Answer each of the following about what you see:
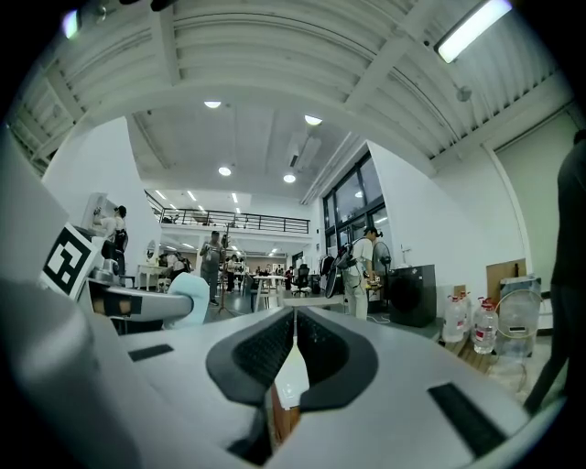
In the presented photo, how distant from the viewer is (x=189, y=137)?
398.7 centimetres

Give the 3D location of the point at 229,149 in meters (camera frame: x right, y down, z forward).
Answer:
(-2.760, -3.647, 4.851)

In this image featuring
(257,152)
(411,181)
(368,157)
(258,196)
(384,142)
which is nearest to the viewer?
(384,142)

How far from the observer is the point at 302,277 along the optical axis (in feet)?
16.308

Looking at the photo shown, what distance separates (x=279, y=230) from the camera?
6.836 meters

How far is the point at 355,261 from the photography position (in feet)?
5.472

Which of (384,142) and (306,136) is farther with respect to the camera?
(306,136)

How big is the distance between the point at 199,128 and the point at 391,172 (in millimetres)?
6476

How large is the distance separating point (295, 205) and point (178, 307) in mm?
7663

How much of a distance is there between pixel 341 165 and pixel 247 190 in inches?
188.57

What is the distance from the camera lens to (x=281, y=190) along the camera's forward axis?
7.057 meters

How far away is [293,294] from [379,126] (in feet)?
17.452

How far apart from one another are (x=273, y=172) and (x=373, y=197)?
4512 mm

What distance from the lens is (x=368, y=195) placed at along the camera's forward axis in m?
3.936

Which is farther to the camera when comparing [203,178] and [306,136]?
[203,178]

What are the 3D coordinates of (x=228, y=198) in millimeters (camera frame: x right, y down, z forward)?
(-3680, -2136, 6957)

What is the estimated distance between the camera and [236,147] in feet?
15.633

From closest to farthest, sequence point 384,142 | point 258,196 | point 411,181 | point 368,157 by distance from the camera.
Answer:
point 384,142 < point 411,181 < point 368,157 < point 258,196

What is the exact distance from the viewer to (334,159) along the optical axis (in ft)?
15.207

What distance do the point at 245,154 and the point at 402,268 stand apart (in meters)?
6.440

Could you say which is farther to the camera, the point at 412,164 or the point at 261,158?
the point at 261,158

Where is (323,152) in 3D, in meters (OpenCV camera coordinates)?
(1.102, -3.346, 4.880)

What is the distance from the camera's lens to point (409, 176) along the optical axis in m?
2.228
